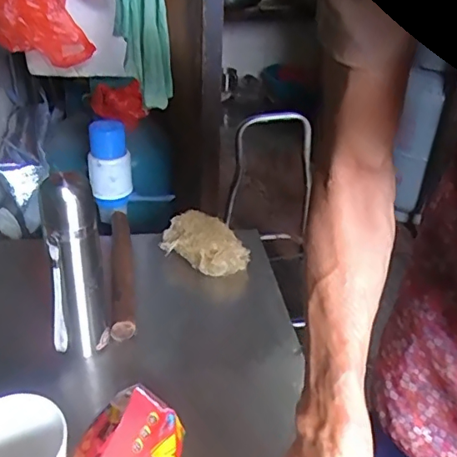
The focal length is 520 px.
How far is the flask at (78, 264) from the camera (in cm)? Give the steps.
Endpoints: (65, 172), (85, 358)
Actual size: about 22.7 cm
Size in the image = sqrt((85 - 65)^2 + (358 - 172)^2) = 187 px
Distance = focal length * actual size / size in the image = 520 * 22.7 / 187 = 63.1 cm
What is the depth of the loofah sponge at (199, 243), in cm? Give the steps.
Endpoints: (170, 223), (247, 267)
Actual size: about 14.1 cm
Size in the image = sqrt((247 - 170)^2 + (267 - 223)^2) = 89 px
Distance = focal length * actual size / size in the image = 520 * 14.1 / 89 = 82.4 cm
